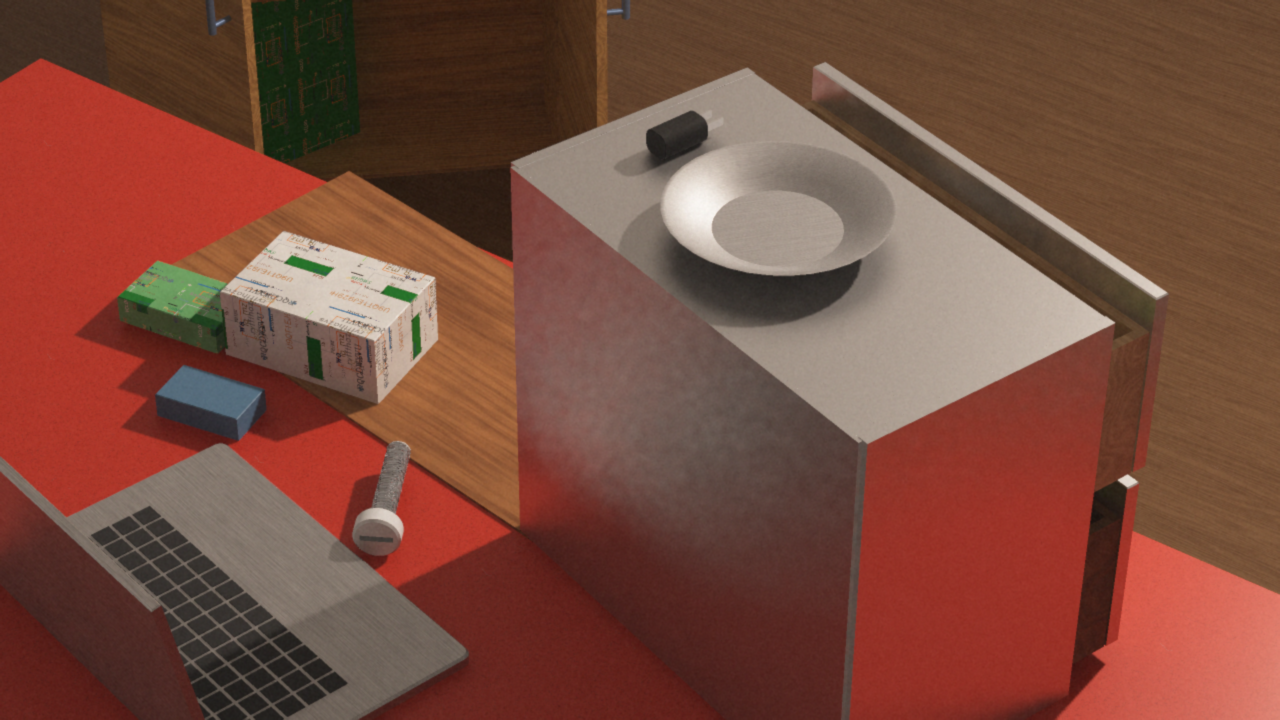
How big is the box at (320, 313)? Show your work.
Actual span ≈ 17.6 cm
Edges: (227, 285), (429, 347)
Apparent span = √((429 − 227)² + (347 − 285)²) = 211 px
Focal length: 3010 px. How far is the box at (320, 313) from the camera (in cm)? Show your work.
Depth = focal length × actual span ÷ apparent span = 3010 × 17.6 ÷ 211 = 251.1 cm
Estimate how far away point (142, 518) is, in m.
2.353
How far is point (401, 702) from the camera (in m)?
2.207
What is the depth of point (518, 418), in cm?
229.0
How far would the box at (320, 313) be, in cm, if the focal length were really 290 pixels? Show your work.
Depth = focal length × actual span ÷ apparent span = 290 × 17.6 ÷ 211 = 24.2 cm
